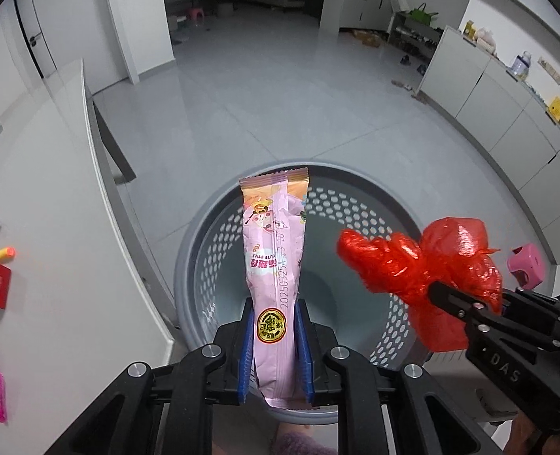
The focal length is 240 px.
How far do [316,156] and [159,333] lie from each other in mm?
1209

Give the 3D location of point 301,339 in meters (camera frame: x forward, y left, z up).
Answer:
(0.084, -0.008, -0.042)

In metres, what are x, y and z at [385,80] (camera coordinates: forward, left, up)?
(1.825, -0.983, 1.400)

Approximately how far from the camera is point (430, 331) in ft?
0.47

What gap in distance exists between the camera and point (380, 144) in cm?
134.1

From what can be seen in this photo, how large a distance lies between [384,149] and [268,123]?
708 millimetres

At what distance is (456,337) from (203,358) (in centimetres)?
16.6

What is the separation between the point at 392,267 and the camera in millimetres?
157

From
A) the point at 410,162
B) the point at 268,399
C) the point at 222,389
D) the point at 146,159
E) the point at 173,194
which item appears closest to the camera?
the point at 222,389

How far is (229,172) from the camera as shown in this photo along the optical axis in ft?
3.77

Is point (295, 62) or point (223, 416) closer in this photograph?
point (223, 416)

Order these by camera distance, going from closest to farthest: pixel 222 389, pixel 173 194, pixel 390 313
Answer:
pixel 222 389 < pixel 390 313 < pixel 173 194

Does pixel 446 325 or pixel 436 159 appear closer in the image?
pixel 446 325

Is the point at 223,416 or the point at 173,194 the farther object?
the point at 173,194

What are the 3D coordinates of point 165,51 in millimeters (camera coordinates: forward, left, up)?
(1566, 1005, 1608)

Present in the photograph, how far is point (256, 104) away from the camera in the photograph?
143.4cm

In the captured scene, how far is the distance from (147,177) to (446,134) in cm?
214.5

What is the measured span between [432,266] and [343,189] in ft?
0.51

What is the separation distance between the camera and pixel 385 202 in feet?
0.85

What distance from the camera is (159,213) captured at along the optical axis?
3.353 ft

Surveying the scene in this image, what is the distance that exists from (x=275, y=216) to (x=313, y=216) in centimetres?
21.2

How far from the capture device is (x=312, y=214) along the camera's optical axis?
0.33m

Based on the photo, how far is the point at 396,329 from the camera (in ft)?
0.79
